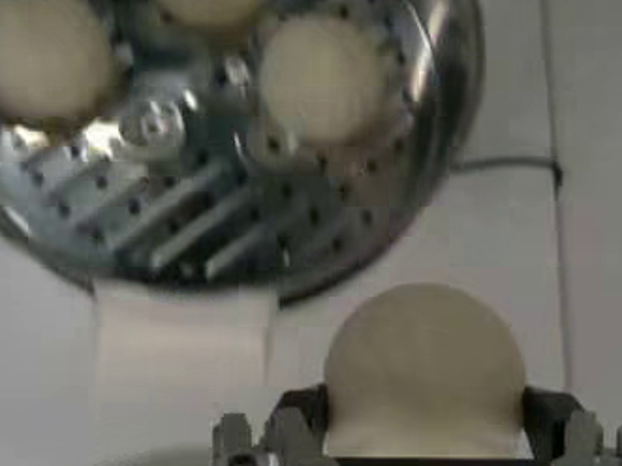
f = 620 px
Input: I want to know how far the point at (x=126, y=2) is from the camera. Use mm.
Output: 398 mm
Input: I'd like to know the distance between the point at (x=111, y=188) and the point at (x=363, y=188). Use mm.
Output: 144 mm
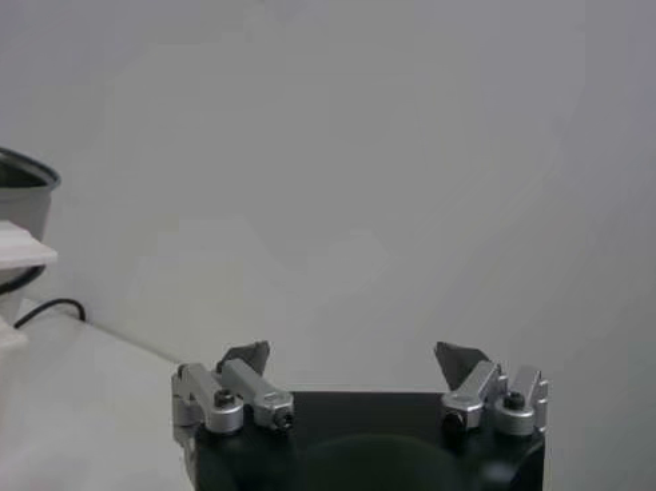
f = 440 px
Input: I want to know how far the point at (x=23, y=83) is from the camera. Use mm.
Output: 607 mm
Input: I'd like to know the distance between the point at (x=166, y=336) and the point at (x=23, y=83). Use mm.
Output: 405 mm
